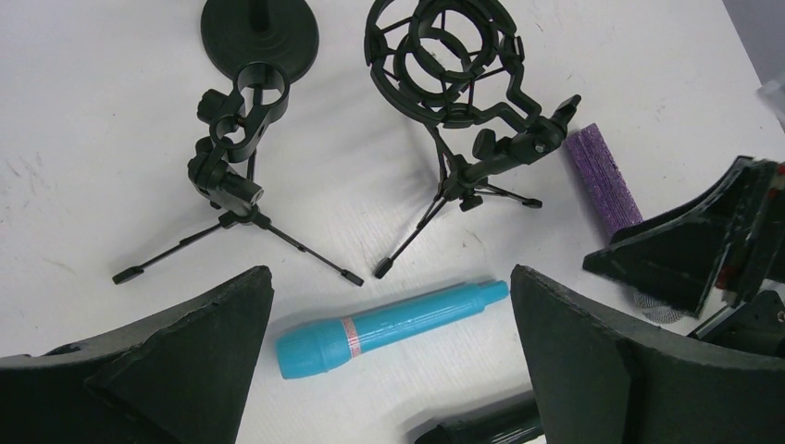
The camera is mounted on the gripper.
Input: Determine the axial distance between the fingertips and the tripod shock-mount stand at (465, 184).
Output: Approximately 17.5 cm
